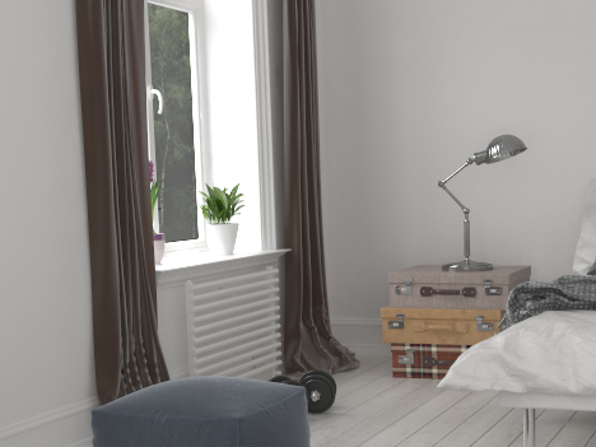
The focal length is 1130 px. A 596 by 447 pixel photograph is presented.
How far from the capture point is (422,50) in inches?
255

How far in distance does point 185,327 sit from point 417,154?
1.97m

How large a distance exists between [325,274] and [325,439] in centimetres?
199

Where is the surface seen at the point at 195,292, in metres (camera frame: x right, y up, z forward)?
(-0.47, -0.32, 5.30)

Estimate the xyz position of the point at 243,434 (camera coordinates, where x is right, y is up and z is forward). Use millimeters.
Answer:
(-161, -624, 3329)

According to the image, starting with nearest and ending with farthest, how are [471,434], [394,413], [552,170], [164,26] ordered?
1. [471,434]
2. [394,413]
3. [164,26]
4. [552,170]

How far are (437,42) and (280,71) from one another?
0.93m

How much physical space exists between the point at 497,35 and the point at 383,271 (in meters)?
1.49

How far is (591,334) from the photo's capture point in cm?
391

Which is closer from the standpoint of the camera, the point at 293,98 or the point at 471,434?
the point at 471,434

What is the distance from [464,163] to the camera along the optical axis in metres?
6.40

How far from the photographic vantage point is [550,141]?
6.19 metres

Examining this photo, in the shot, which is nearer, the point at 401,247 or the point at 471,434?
the point at 471,434

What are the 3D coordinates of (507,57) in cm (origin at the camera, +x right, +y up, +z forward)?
(116, 92, 627)

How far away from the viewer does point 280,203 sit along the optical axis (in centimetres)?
616

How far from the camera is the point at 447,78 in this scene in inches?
253

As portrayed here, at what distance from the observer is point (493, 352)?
397cm

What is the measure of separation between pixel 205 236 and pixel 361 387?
46.9 inches

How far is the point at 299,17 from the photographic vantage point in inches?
241

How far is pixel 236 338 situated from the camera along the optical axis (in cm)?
543

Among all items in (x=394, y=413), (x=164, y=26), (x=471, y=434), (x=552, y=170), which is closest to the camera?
(x=471, y=434)

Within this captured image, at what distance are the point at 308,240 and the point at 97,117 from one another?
192cm

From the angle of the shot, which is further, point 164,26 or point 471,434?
point 164,26
